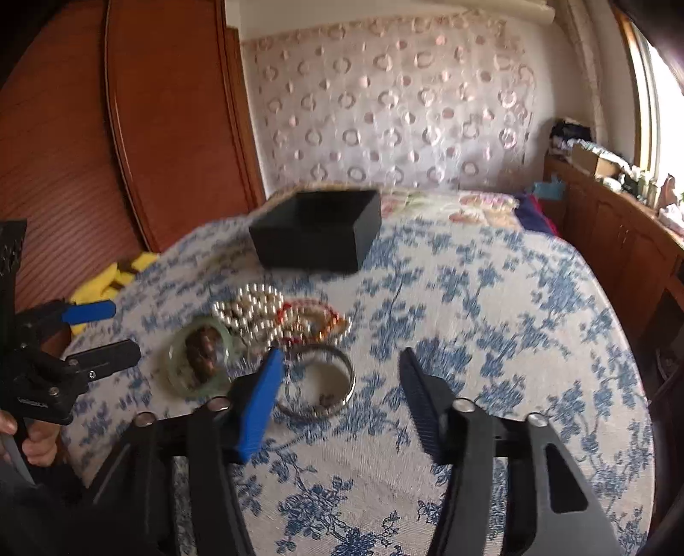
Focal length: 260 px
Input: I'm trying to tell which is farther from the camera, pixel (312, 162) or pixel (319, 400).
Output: pixel (312, 162)
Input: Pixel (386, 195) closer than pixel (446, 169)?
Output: yep
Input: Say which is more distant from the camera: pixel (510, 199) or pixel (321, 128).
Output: pixel (321, 128)
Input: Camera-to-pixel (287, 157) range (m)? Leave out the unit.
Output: 2.12
